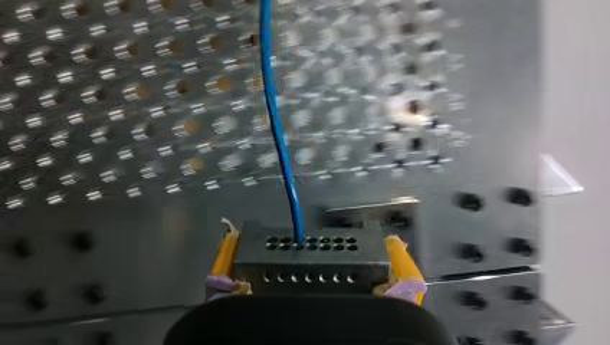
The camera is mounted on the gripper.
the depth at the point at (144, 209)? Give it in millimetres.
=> around 228 millimeters
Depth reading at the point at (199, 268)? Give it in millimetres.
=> around 237 millimeters
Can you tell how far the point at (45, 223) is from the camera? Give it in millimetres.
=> around 225 millimeters
